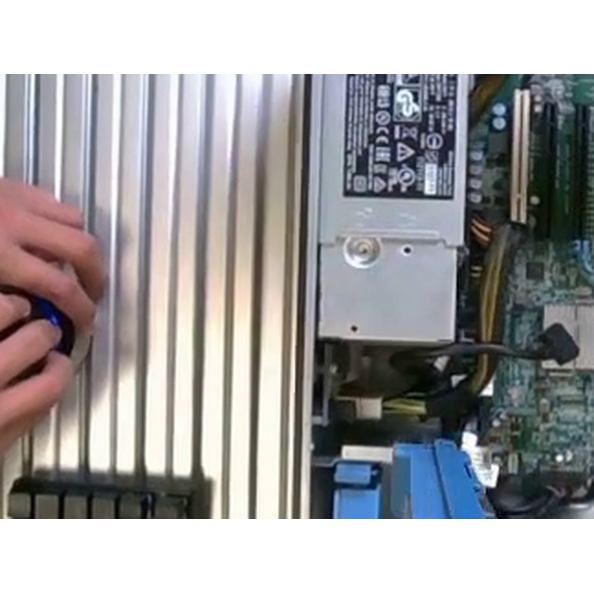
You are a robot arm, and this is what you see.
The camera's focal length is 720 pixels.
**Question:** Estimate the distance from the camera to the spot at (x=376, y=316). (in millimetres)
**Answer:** about 330 millimetres

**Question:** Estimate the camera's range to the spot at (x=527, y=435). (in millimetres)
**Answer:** about 455 millimetres

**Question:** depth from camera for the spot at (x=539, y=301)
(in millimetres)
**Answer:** about 461 millimetres

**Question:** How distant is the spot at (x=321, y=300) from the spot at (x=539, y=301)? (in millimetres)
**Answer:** about 194 millimetres

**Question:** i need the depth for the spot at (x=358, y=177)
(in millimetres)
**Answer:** about 335 millimetres

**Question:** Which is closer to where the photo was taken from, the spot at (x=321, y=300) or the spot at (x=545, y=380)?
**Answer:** the spot at (x=321, y=300)

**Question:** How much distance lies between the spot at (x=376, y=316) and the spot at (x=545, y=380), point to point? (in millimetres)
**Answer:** about 185 millimetres

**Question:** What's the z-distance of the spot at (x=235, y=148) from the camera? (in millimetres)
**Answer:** about 522 millimetres

